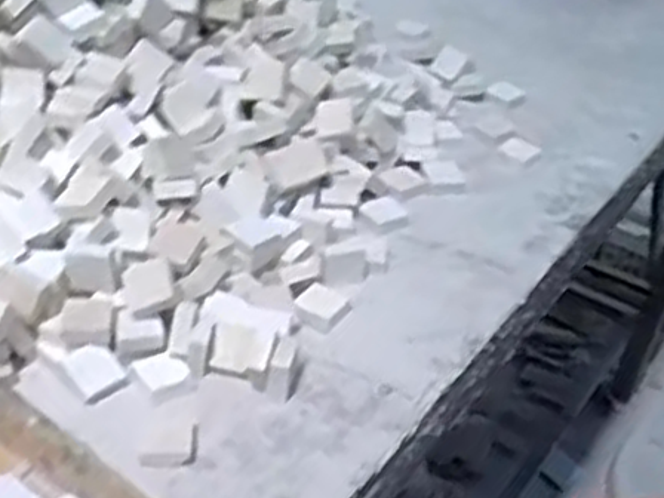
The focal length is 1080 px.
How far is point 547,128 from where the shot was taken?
0.80 meters

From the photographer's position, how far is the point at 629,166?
790mm

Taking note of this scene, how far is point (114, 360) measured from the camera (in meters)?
0.55

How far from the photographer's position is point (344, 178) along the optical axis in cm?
69.3

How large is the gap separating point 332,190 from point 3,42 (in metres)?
0.22

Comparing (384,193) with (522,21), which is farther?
(522,21)

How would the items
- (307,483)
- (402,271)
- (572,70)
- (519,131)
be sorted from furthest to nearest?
(572,70) → (519,131) → (402,271) → (307,483)

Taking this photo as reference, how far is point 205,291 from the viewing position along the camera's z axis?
58.8cm

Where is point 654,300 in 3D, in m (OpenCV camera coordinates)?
(0.495, 0.079, 1.657)

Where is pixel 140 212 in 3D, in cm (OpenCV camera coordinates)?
(-10.9, -2.1, 61.6)

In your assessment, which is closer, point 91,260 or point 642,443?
point 91,260

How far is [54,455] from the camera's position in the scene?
1.633ft

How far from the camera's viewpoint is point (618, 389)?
1.49m

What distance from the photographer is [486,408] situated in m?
1.46

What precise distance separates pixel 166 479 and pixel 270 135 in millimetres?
241

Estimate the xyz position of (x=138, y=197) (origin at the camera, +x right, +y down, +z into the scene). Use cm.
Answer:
(-11.1, -2.9, 61.9)

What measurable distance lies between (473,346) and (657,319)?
106.4 centimetres

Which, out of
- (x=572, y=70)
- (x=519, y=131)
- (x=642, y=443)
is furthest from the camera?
(x=642, y=443)

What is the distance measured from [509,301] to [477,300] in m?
0.02

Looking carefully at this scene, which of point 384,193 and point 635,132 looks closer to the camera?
point 384,193

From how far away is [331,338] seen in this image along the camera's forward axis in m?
0.60

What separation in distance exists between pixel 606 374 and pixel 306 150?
944mm

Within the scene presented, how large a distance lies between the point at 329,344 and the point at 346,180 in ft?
0.46
